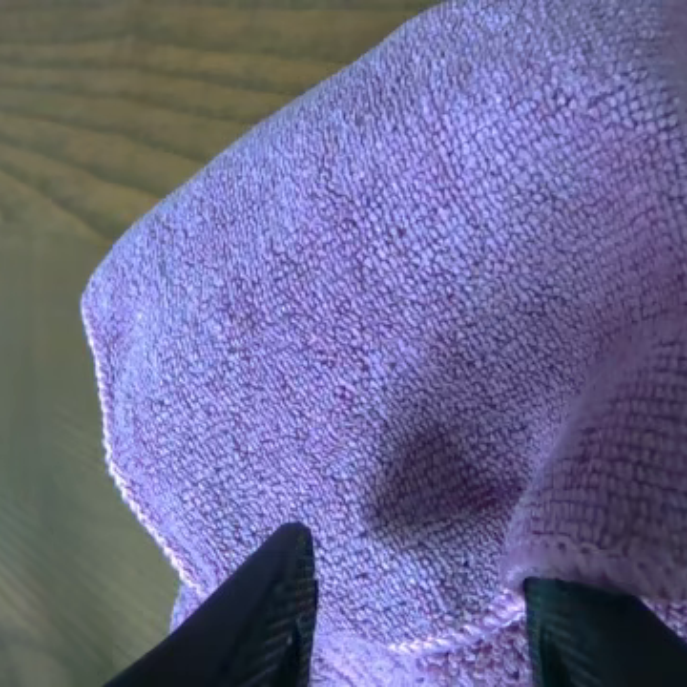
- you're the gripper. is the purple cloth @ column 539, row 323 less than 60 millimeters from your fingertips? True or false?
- true
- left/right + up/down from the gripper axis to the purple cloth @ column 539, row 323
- right 22 millimeters; up 29 millimeters
